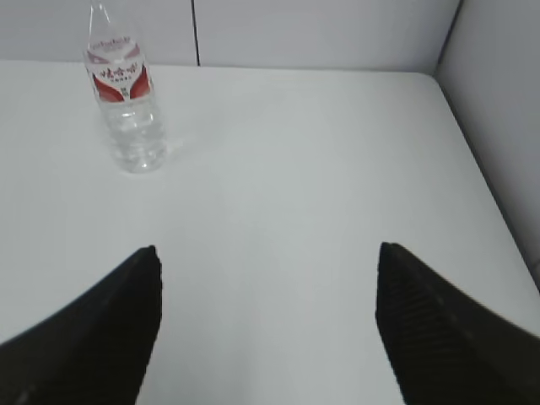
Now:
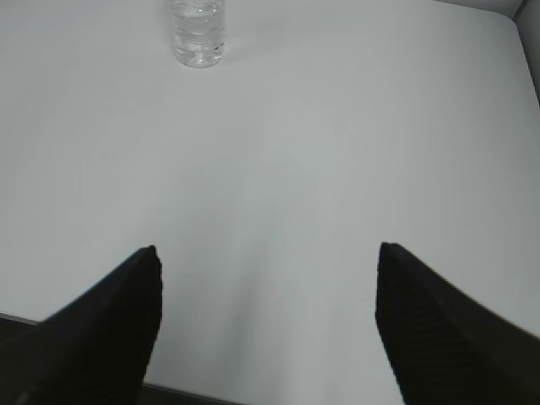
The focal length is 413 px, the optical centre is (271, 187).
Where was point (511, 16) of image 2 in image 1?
[431, 73]
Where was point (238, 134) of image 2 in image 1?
[191, 233]
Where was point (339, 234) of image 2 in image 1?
[304, 319]
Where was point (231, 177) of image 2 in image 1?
[189, 280]
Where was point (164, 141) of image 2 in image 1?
[117, 255]
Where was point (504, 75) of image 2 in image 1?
[432, 130]
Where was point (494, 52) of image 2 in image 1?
[420, 109]
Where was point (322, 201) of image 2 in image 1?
[283, 287]
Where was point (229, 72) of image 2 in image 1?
[175, 171]
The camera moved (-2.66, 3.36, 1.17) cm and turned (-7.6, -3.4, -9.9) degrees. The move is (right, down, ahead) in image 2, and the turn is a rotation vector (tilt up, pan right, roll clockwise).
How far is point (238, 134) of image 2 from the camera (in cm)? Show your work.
Same point in image 1: (191, 233)
Lens distortion: small
Without the rotation = (191, 233) rotated by (7.6, 3.4, 9.9) degrees = (214, 166)
Shift in y = 166 - 134 = 32 px
Pixels from centre = 166 - 187 = -21 px
Depth = (focal length * move down - pixels from centre * move ahead) / shift = (413 * 3.36 - (-21) * 1.17) / 32 = (1387.68 - (-24.57)) / 32 = 1412.25 / 32 = 44.1 cm
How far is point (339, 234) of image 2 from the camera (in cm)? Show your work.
Same point in image 1: (304, 319)
Lens distortion: small
Without the rotation = (304, 319) rotated by (7.6, 3.4, 9.9) degrees = (309, 267)
Shift in y = 267 - 234 = 33 px
Pixels from centre = 267 - 187 = 80 px
Depth = (focal length * move down - pixels from centre * move ahead) / shift = (413 * 3.36 - 80 * 1.17) / 33 = (1387.68 - 93.6) / 33 = 1294.08 / 33 = 39.2 cm
